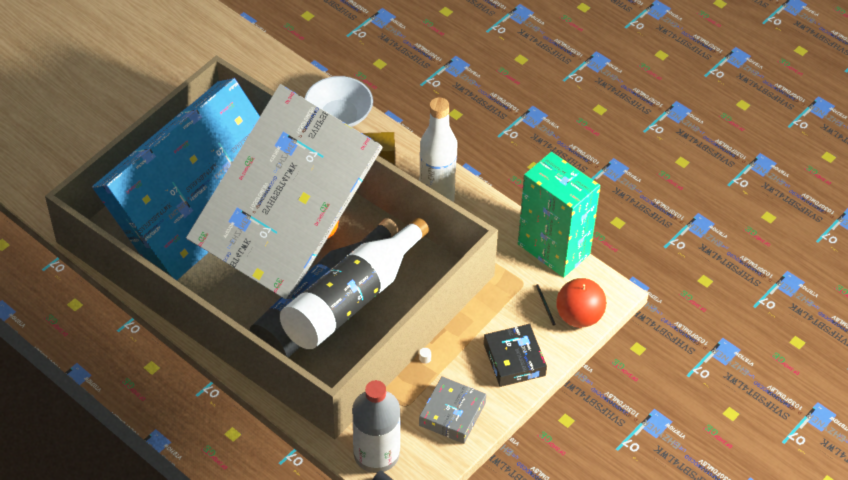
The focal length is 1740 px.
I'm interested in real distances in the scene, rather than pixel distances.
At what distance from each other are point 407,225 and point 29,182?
64.5cm

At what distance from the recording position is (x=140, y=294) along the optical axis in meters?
2.774

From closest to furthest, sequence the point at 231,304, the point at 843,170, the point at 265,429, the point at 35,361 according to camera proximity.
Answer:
the point at 35,361 → the point at 231,304 → the point at 265,429 → the point at 843,170

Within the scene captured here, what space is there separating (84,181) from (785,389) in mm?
1731

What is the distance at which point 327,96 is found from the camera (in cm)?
306.3

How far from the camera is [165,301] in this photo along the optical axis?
2.726m

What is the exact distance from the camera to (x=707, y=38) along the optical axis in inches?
176.81

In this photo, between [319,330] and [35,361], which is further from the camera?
[319,330]

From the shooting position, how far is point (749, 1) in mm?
4577

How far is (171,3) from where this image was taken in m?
3.213

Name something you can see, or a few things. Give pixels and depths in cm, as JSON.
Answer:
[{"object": "box", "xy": [284, 192], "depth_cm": 265.8}]

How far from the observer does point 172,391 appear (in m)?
3.806

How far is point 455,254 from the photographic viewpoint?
285.4cm

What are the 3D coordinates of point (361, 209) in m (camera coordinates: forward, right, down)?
(2.914, -0.104, -0.051)

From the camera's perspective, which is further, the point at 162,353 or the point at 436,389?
the point at 162,353

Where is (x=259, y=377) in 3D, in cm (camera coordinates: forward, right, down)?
(267.7, -25.2, 21.1)

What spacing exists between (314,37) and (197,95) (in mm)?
1536

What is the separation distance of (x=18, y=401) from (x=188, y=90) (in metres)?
0.650
